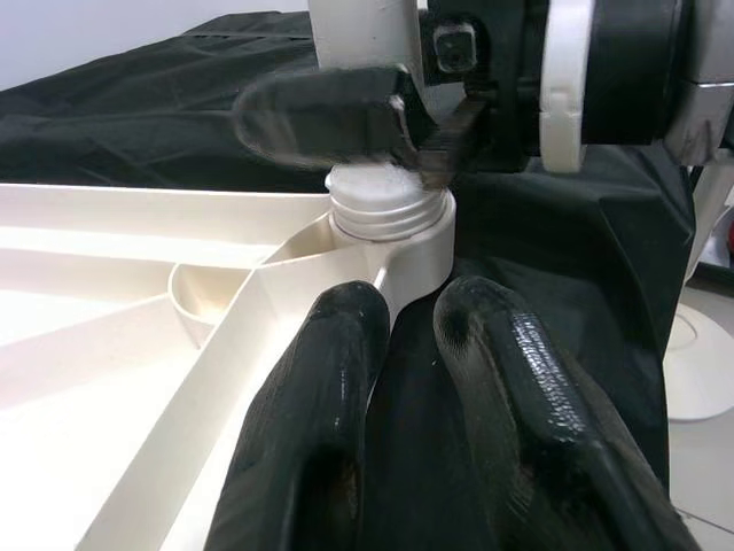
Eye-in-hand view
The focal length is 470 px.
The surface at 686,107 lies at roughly 119 mm from the camera.
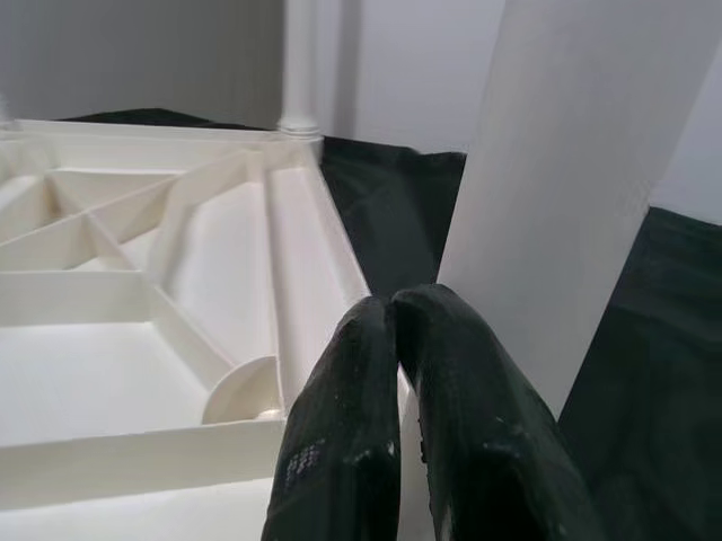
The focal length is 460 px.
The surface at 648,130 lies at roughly 77 mm from the camera.
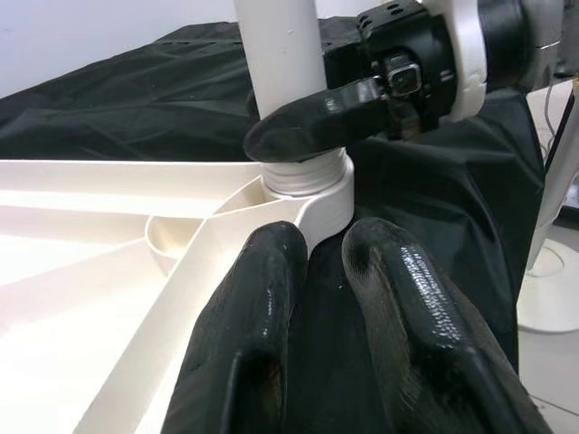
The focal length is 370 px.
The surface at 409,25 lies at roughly 156 mm from the camera.
